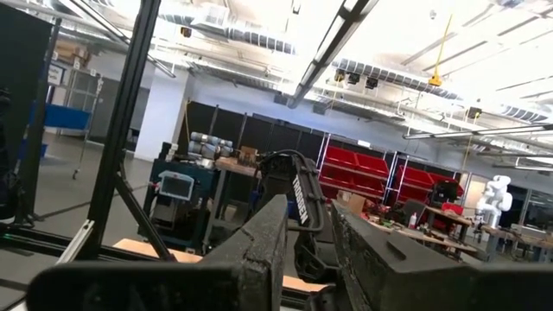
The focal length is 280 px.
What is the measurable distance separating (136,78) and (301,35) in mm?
3423

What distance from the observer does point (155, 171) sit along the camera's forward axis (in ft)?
8.62

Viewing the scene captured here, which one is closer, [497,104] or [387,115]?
[497,104]

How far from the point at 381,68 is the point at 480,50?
1.12 m

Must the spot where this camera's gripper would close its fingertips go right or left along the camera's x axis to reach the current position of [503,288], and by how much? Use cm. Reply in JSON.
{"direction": "right", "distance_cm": 1.8}

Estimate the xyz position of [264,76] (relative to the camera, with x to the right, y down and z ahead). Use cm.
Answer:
(-22.8, -138.3, 480.9)

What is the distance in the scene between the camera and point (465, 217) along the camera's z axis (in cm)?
337.5

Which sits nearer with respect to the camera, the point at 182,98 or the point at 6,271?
the point at 6,271

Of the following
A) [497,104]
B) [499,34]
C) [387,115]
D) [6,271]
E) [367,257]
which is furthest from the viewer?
[387,115]

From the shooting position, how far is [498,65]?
11.133 feet

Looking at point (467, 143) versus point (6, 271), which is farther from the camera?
point (467, 143)

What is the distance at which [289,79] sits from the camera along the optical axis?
479.2 cm

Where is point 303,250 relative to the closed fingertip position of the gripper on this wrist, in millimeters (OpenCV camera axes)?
(24, 107, 265)

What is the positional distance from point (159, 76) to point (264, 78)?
1.99 meters

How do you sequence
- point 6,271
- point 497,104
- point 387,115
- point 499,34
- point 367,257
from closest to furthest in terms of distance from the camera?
point 367,257 < point 6,271 < point 499,34 < point 497,104 < point 387,115

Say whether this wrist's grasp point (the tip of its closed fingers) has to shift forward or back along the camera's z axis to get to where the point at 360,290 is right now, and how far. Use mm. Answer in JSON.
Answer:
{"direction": "back", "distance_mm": 33}

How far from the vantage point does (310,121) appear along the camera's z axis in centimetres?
502.8

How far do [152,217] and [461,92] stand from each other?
4.21 metres

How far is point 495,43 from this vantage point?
305.7 cm

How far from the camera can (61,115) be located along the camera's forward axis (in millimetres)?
3548

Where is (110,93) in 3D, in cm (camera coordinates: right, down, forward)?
(-271.5, -101.7, 446.9)

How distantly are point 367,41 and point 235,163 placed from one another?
2363mm

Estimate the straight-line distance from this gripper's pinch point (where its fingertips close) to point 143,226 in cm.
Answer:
67.6

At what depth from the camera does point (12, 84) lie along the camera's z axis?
64.18 inches

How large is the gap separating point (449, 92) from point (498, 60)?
65.3 cm

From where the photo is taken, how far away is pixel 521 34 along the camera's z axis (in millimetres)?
2902

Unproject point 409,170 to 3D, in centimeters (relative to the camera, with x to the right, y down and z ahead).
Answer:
(207.1, 22.2, 438.4)
